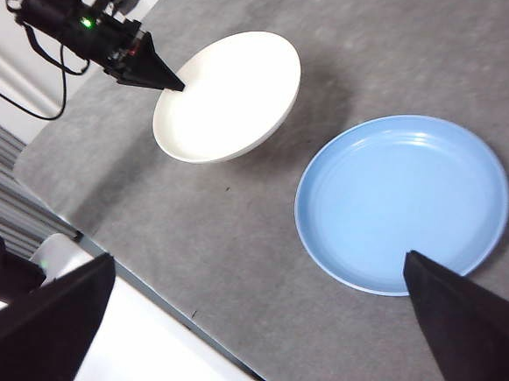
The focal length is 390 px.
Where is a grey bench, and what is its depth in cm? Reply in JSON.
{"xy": [235, 242], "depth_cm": 46.4}
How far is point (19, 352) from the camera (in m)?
0.081
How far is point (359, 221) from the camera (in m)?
0.411
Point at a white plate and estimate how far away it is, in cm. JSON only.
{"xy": [228, 95], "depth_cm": 50.2}
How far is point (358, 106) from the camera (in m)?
0.495
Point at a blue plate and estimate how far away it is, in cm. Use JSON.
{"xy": [403, 202], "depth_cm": 40.3}
